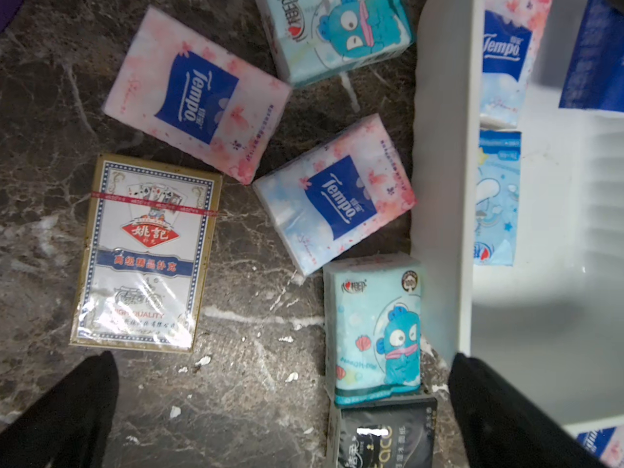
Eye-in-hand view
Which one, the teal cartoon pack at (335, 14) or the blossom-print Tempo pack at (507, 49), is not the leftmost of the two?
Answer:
the blossom-print Tempo pack
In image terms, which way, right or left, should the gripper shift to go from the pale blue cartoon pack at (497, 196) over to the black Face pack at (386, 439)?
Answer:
left
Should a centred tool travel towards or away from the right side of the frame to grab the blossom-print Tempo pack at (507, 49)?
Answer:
towards
